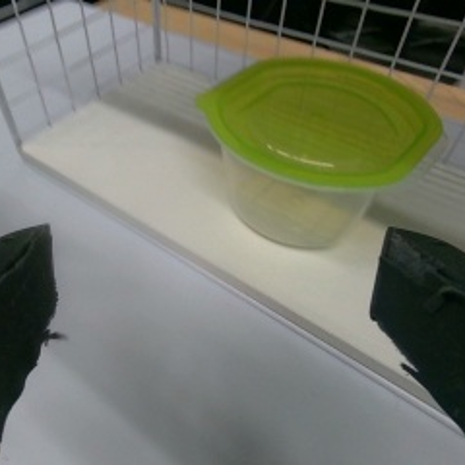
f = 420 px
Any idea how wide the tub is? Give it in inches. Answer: 4.0 in
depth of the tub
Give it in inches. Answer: 7.6 in
